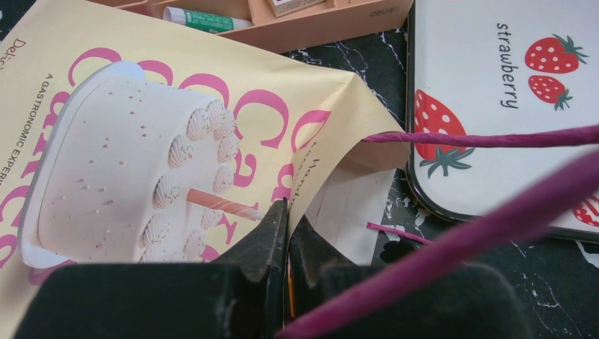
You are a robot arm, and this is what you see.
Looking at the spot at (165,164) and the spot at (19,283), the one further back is the spot at (19,283).
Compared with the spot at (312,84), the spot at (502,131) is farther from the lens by 0.120 meters.
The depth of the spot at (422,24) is 0.337 meters.
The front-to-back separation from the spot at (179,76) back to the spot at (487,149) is 0.111 meters.
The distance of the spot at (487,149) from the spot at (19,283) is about 0.362 meters.
